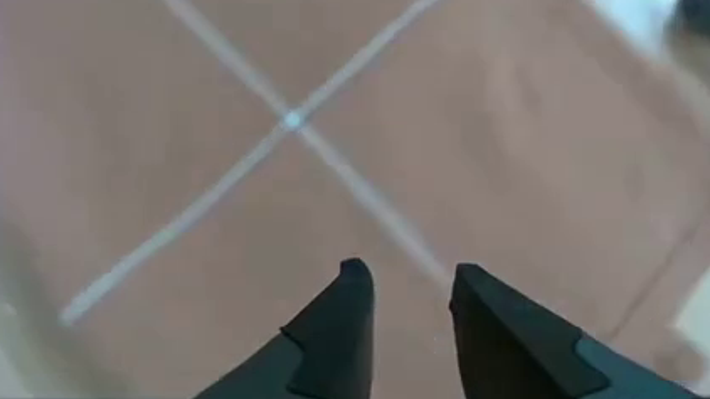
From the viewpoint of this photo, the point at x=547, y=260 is 9 inches away.
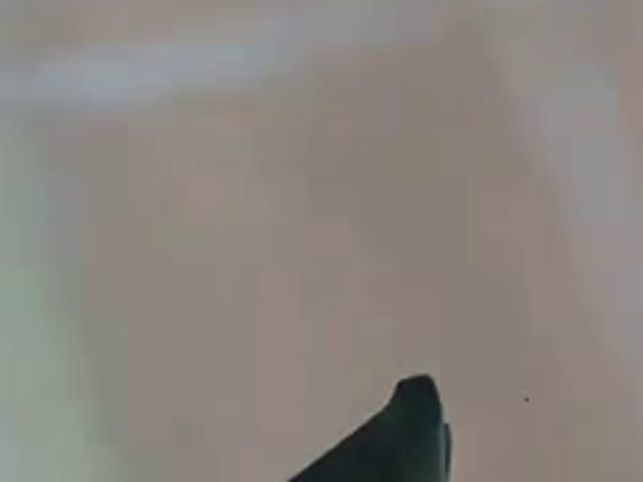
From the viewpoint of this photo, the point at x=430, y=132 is 9 inches away.
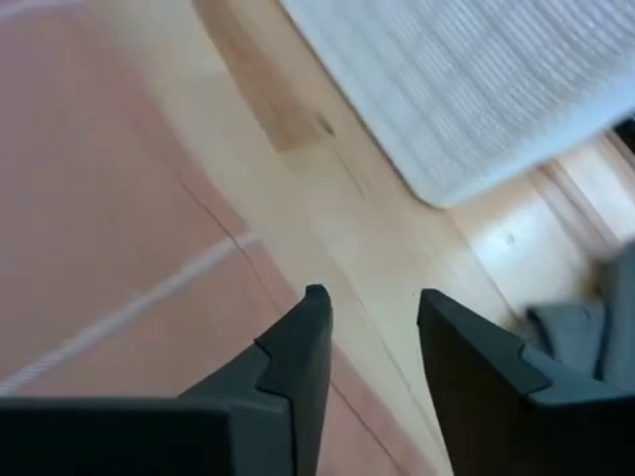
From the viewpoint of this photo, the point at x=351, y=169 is 11 inches away.
